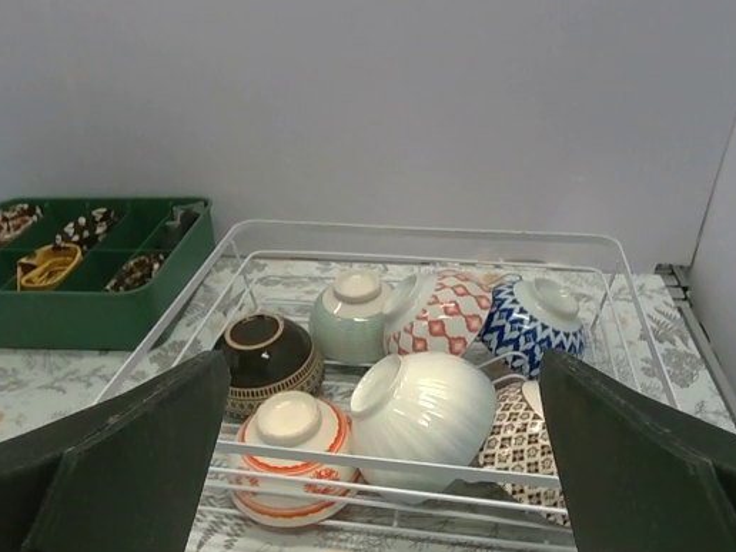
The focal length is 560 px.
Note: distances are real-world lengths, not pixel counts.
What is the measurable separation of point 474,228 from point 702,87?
0.302 meters

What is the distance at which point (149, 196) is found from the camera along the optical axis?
0.795 m

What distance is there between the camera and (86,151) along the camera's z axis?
774 millimetres

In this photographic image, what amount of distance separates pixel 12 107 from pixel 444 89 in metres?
0.570

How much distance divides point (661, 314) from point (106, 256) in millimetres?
657

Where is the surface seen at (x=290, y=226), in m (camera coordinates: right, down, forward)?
(-0.104, -0.067, 0.761)

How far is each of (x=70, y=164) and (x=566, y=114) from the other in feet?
2.163

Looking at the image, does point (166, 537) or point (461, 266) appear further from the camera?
point (461, 266)

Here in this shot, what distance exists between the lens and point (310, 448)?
407 millimetres

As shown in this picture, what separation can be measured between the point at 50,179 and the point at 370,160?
18.20 inches

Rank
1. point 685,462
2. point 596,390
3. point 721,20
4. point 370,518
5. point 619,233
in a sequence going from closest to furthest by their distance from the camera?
1. point 685,462
2. point 596,390
3. point 370,518
4. point 721,20
5. point 619,233

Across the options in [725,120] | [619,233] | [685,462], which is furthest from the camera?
[619,233]

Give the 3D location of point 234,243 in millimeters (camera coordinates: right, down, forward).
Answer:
(-189, -46, 805)

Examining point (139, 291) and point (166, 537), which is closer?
point (166, 537)

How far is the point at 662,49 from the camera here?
592 millimetres

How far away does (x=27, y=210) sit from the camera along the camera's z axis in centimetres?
77.2

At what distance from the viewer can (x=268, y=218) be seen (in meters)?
0.782

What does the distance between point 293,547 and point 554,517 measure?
195mm

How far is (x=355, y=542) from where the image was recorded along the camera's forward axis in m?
0.417

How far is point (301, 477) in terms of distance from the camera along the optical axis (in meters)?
0.400

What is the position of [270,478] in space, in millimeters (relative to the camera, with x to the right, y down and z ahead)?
(-69, 143, 394)

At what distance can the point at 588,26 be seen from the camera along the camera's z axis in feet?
1.945

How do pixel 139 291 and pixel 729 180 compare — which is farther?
pixel 729 180
